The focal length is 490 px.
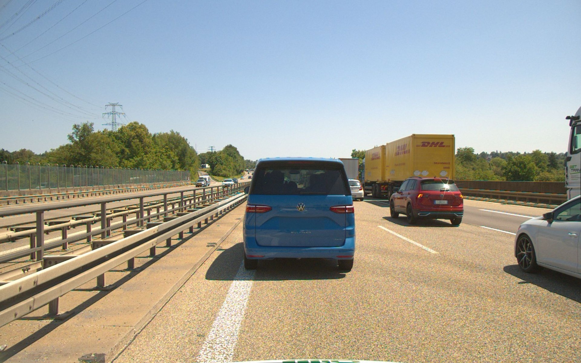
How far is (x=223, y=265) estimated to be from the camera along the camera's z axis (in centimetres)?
883

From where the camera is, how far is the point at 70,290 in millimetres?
4583

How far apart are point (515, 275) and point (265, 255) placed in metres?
4.11

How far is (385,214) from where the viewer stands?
856 inches

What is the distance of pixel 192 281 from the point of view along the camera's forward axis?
7.41 meters

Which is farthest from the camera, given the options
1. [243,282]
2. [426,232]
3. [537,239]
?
[426,232]

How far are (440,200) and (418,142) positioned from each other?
1244cm

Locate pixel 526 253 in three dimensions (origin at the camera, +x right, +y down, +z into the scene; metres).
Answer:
(4.06, 1.26, 8.57)

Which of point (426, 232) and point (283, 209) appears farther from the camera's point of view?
point (426, 232)

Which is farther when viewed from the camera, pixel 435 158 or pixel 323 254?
pixel 435 158

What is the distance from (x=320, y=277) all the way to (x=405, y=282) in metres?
1.30

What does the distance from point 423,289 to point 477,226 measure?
1043 centimetres

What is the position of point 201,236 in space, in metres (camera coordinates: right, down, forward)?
(-2.36, 1.39, 12.27)

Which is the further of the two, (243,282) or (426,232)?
(426,232)

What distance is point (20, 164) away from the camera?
4525 centimetres

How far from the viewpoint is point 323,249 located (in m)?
7.67

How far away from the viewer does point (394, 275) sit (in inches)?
314

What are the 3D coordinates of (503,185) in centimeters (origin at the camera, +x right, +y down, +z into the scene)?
(1568, 50, 3686)

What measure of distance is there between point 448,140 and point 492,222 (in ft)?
37.9

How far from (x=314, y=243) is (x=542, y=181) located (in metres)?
28.3

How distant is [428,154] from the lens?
2865 centimetres

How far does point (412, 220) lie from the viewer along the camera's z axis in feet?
56.3

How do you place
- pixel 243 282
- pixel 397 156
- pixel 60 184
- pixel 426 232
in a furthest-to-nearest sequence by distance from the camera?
pixel 60 184, pixel 397 156, pixel 426 232, pixel 243 282
